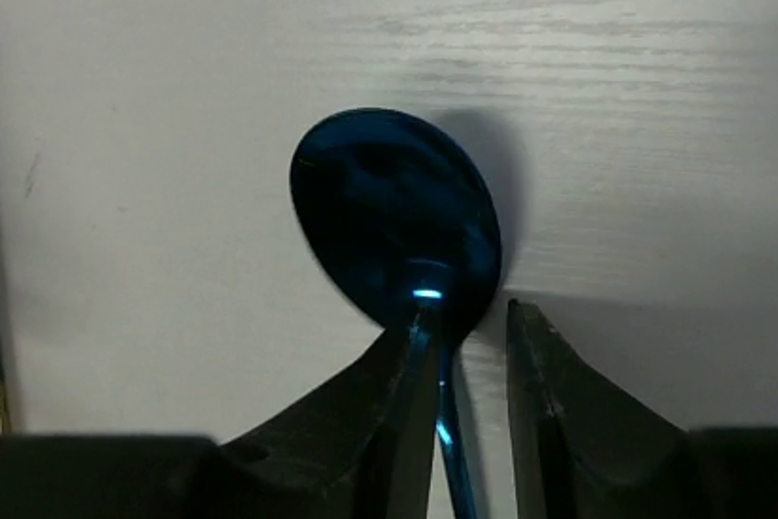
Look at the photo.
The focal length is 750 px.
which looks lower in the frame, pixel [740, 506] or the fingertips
pixel [740, 506]
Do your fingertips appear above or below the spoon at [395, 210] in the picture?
below
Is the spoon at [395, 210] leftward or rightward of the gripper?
left
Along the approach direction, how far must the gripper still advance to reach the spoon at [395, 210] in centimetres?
around 1.1cm
